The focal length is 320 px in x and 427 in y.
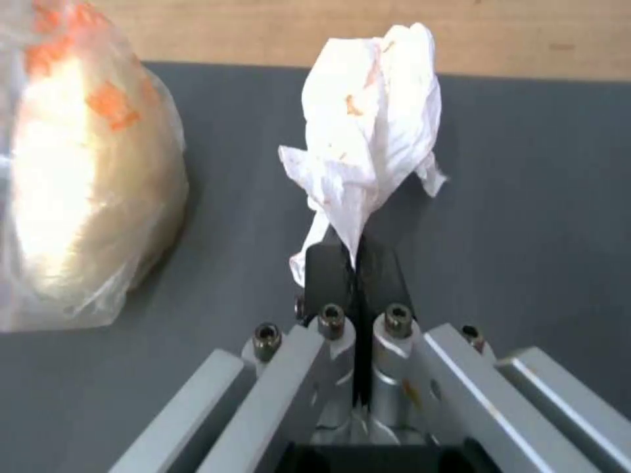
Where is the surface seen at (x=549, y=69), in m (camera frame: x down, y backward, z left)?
(-0.078, -0.200, -0.147)

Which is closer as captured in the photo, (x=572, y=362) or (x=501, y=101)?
(x=572, y=362)

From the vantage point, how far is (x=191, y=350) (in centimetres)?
15.0

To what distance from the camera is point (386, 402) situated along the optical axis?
93mm

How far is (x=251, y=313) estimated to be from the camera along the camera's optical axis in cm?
15.4

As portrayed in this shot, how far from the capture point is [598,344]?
0.133 metres

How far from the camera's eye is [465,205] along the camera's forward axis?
16.5 cm

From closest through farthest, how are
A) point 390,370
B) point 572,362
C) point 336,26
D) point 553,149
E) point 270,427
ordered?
point 270,427 → point 390,370 → point 572,362 → point 553,149 → point 336,26

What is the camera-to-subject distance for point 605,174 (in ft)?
0.535

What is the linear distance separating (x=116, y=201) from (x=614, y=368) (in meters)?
0.205

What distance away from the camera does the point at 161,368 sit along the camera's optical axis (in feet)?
0.487

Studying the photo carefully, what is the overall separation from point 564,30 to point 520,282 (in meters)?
0.152

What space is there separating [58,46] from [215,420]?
0.126 m

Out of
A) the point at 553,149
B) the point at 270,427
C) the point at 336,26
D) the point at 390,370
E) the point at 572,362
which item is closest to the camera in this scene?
the point at 270,427

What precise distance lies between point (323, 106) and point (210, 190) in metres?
0.087

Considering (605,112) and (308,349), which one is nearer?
(308,349)

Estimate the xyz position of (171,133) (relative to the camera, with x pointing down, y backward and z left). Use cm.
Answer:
(-3.5, -15.0, 6.7)

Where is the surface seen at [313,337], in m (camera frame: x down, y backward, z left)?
(0.020, -0.083, 0.000)

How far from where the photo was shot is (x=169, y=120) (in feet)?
0.490

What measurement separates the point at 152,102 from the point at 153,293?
71 mm

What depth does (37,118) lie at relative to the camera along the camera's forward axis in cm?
11.9

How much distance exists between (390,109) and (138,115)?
0.102m

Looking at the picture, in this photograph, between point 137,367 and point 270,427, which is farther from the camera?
point 137,367
